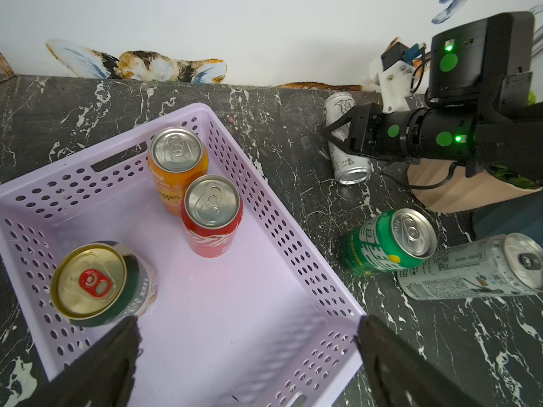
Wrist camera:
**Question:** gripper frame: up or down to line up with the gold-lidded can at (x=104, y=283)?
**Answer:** Shift down.

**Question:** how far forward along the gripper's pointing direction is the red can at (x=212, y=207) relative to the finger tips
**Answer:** Approx. 13.5 centimetres.

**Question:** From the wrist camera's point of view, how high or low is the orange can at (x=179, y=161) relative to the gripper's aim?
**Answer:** Approximately 1.3 centimetres up.

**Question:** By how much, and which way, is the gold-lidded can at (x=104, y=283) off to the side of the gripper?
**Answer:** I'd say 11.9 centimetres to the left.

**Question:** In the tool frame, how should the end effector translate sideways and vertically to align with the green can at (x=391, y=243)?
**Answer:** It's 15.3 centimetres to the right and 6.6 centimetres down in the gripper's frame.

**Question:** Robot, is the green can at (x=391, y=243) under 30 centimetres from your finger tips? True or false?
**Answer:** true

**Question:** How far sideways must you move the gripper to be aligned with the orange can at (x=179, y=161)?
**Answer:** Estimate: 7.6 centimetres to the left.

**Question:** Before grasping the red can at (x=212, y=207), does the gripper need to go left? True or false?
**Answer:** true

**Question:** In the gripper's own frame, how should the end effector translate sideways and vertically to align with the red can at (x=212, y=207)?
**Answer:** In the tool frame, pointing the fingers straight at the red can at (x=212, y=207) calls for a shift of 3.9 centimetres to the left and 2.0 centimetres down.

